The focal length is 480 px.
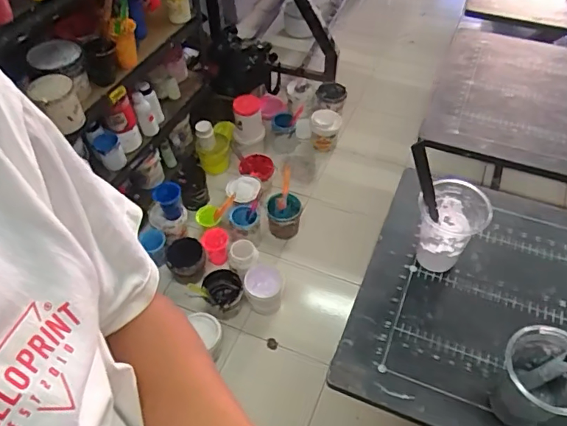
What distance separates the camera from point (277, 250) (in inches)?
66.46

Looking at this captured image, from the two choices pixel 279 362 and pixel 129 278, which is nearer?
pixel 129 278

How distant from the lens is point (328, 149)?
192.0 centimetres

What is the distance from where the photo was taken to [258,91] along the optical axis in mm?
2048

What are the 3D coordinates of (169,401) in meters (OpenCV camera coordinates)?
(-0.086, 0.143, 0.367)

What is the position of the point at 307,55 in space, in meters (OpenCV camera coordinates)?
(0.119, -0.779, 2.399)

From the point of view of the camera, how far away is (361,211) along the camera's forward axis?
69.33 inches

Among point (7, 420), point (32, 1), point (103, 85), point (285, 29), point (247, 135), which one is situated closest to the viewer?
point (7, 420)

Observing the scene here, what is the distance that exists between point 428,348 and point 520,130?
18.53 inches

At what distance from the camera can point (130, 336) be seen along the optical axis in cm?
38.7

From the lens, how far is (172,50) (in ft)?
5.38

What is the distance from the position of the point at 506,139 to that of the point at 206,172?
1.25 meters

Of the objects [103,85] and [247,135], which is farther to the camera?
[247,135]

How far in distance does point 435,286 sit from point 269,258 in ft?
3.45

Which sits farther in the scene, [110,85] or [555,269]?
[110,85]

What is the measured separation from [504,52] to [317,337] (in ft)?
3.17

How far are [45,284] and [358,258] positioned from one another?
168.4 cm

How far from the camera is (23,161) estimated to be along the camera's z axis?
0.25 metres

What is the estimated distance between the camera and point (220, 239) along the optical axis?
5.319ft

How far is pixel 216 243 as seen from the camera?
1619 millimetres

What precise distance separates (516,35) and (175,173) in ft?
3.83

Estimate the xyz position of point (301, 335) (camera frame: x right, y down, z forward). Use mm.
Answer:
(58, 392, 1549)

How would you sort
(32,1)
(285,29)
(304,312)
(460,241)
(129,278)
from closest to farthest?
1. (129,278)
2. (460,241)
3. (32,1)
4. (304,312)
5. (285,29)
